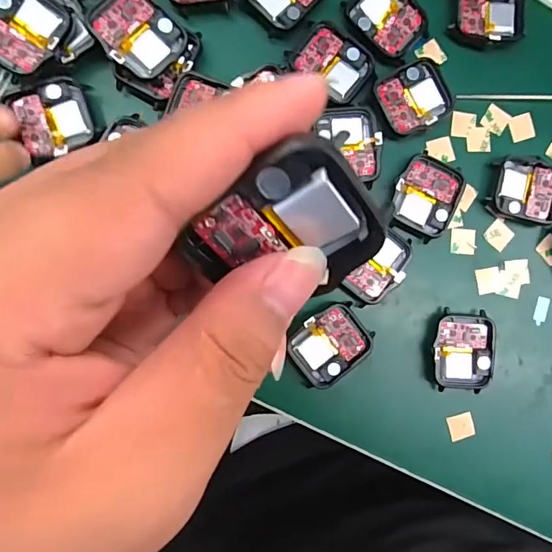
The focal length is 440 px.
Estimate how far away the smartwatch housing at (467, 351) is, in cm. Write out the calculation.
Edges: (475, 314), (475, 393)
Physical size ≈ 4.8 cm
Size in pixels = 393 − 314 = 79 px
Depth = focal length × physical size / size in pixels = 440 × 4.8 / 79 = 26.7 cm
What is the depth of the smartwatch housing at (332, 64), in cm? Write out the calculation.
Edges: (305, 40), (364, 86)
Physical size ≈ 4.3 cm
Size in pixels = √((364 − 305)² + (86 − 40)²) = 75 px
Depth = focal length × physical size / size in pixels = 440 × 4.3 / 75 = 25.2 cm
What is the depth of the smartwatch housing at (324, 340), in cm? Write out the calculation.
Edges: (298, 368), (358, 320)
Physical size ≈ 4.5 cm
Size in pixels = √((358 − 298)² + (368 − 320)²) = 77 px
Depth = focal length × physical size / size in pixels = 440 × 4.5 / 77 = 25.7 cm
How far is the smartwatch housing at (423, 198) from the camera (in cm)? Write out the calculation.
Edges: (443, 163), (408, 231)
Physical size ≈ 4.5 cm
Size in pixels = √((443 − 408)² + (231 − 163)²) = 76 px
Depth = focal length × physical size / size in pixels = 440 × 4.5 / 76 = 26.1 cm
